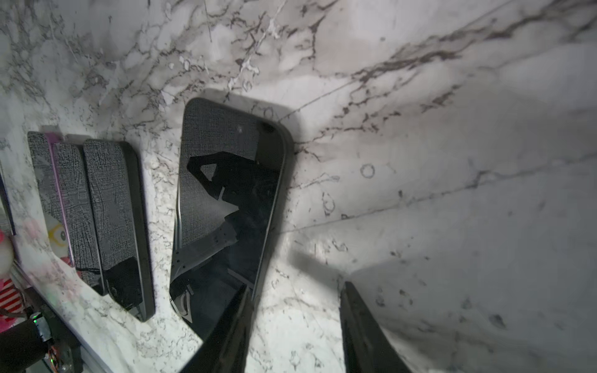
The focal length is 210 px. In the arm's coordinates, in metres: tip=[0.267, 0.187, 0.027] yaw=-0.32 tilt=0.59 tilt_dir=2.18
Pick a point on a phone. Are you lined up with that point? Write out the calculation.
Phone: at (235, 148)
Spot straight below the gripper: (302, 279)
Offset right in the picture ≈ -0.035 m
Offset up in the picture ≈ 0.063 m
Picture right, in the arm's axes = (cos(yaw), sin(yaw)) = (cos(-0.32), sin(-0.32)) = (0.949, -0.315)
Picture up, in the arm's axes = (-sin(yaw), cos(yaw)) = (0.315, 0.949)
Move = offset right × picture right + offset up × picture up = -0.035 × (0.949, -0.315) + 0.063 × (0.315, 0.949) = (-0.013, 0.071) m
Target = tip + move = (0.267, 0.187) + (-0.013, 0.071) = (0.254, 0.258) m
Length of the move = √((-0.013)² + 0.071²) = 0.072 m
Lined up (within 0.02 m)? 0.072 ≥ 0.02, so no
